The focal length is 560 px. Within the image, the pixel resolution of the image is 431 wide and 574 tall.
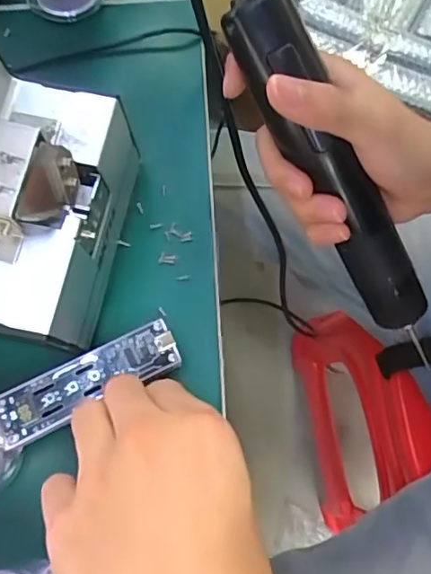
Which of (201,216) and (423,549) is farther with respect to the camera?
(423,549)

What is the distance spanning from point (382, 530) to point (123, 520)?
0.359m

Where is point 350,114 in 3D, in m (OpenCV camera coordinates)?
(0.060, -0.077, 0.243)

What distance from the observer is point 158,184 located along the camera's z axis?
1.148 ft

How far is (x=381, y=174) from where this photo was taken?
27.4 centimetres

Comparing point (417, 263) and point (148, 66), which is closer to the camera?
point (148, 66)

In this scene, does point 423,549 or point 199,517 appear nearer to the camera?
point 199,517

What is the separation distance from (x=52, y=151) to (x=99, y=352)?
0.342 feet

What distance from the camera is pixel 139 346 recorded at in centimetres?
29.9

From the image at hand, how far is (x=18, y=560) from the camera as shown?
0.331 m

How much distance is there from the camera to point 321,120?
242 mm

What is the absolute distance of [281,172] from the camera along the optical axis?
283 millimetres

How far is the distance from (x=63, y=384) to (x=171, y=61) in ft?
0.709

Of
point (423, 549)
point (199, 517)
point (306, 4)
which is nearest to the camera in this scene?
point (199, 517)

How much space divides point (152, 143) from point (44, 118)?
90 mm

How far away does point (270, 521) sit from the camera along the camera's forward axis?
0.971 meters

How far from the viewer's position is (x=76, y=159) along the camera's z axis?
270 millimetres

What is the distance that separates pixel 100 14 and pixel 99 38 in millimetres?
24

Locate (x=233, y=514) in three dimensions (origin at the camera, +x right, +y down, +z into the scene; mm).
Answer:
(6, 76, 198)

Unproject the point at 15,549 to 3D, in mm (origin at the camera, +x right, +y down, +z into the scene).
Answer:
(-110, 144, 332)

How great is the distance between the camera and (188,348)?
33.1cm

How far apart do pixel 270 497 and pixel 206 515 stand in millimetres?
850

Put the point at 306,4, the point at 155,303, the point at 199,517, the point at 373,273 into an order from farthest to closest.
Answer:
the point at 306,4 > the point at 155,303 > the point at 373,273 > the point at 199,517
